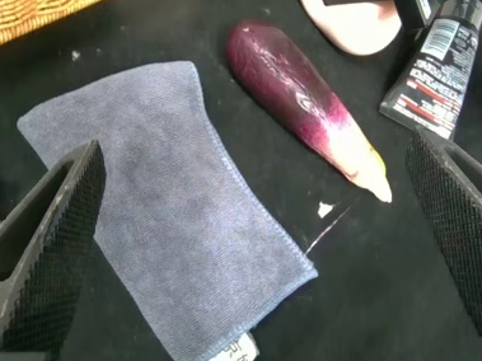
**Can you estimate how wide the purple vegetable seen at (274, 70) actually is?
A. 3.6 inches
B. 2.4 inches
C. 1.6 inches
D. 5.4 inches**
C

